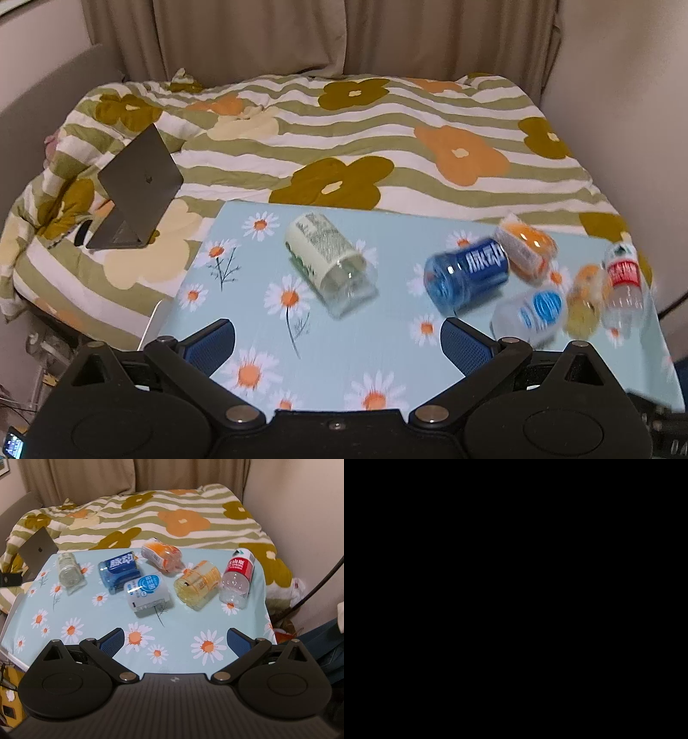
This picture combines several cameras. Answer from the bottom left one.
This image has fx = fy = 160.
Of the spot at pixel (254, 575) and the blue logo @ (145, 593), the one sitting further away is the spot at pixel (254, 575).
Looking through the camera, the daisy tablecloth @ (172, 631) is about 289 millimeters away.
The distance from the camera to the pale green label @ (66, 560) is 337 millimeters.
The camera sees the spot at pixel (171, 627) at a depth of 294 millimeters.
From the lens, the spot at pixel (218, 651) is about 262 millimeters away.
The spot at pixel (235, 535) lies at roughly 695 millimeters from the camera.
The z-distance from the camera to the spot at pixel (162, 599) is 292 millimeters.
